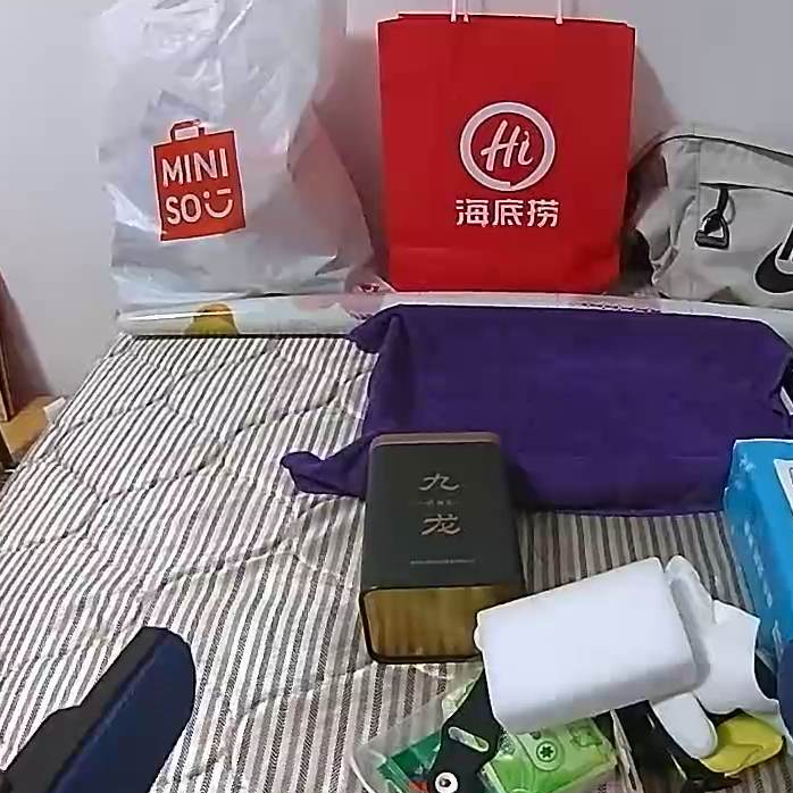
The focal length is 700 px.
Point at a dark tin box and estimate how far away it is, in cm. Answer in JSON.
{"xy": [439, 544], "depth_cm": 34.0}
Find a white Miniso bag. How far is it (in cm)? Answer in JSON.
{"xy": [217, 157], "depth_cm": 53.1}
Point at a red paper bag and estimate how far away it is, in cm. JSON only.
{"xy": [507, 157], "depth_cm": 60.1}
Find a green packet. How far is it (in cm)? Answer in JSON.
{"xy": [501, 771], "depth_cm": 28.3}
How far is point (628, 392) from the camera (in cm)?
55.8
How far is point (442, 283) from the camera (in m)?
0.68
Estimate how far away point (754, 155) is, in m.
0.61
